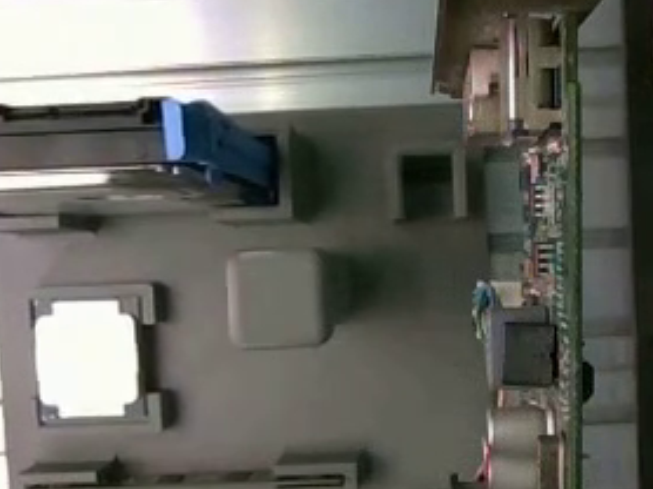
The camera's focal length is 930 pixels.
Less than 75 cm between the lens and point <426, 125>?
Yes.

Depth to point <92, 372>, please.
40.7 cm.

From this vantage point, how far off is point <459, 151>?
36.4 cm.

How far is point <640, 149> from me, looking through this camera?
38.2 cm.

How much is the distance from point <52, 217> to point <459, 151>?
16.3 cm.

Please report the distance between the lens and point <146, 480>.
40.7 cm.

